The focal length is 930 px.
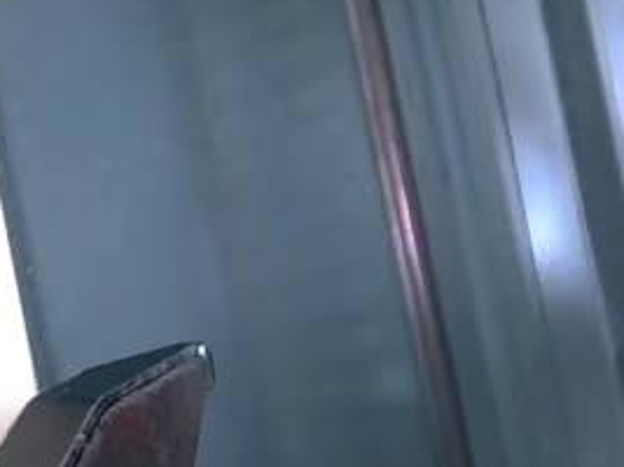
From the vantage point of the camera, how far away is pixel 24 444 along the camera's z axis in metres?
0.075

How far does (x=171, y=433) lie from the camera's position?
89mm

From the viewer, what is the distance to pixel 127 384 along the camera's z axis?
85mm

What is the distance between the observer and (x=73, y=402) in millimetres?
81

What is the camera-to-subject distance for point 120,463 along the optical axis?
3.04 inches
